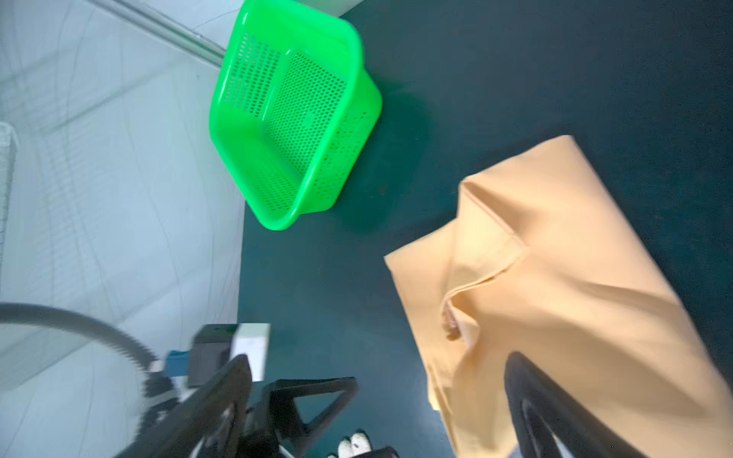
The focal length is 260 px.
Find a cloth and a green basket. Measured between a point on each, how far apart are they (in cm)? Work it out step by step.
Cloth: at (538, 277), depth ≈ 22.9 cm
Green basket: at (296, 105), depth ≈ 50.0 cm
Gap across the image ≈ 39.4 cm
Depth gap = 50.0 - 22.9 = 27.1 cm
Distance = √(gap across the image² + depth gap²) = √(39.4² + 27.1²) = 47.8 cm
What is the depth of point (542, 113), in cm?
25.5
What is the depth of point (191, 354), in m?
0.172
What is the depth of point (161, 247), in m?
0.516
